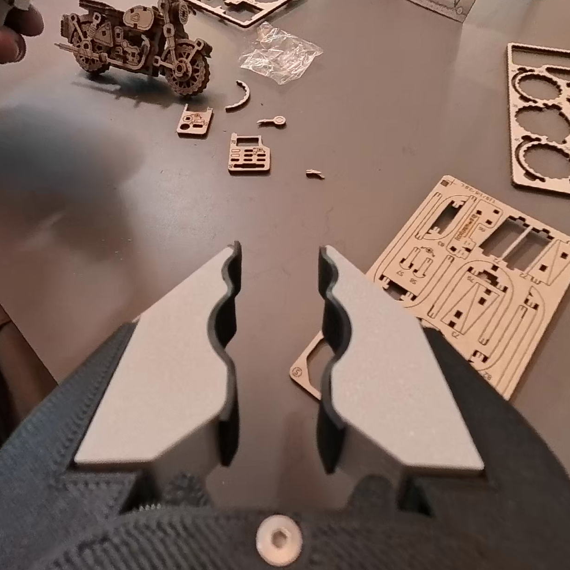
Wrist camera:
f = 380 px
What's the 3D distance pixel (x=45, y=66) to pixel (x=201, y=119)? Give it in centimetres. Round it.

about 16 cm

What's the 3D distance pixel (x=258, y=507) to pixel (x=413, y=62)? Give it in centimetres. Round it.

about 34 cm

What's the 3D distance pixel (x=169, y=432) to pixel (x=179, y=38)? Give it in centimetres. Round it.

about 31 cm

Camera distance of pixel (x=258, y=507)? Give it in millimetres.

about 163 mm

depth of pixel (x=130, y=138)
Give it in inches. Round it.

about 11 in

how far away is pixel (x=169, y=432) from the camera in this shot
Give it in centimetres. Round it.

about 7 cm

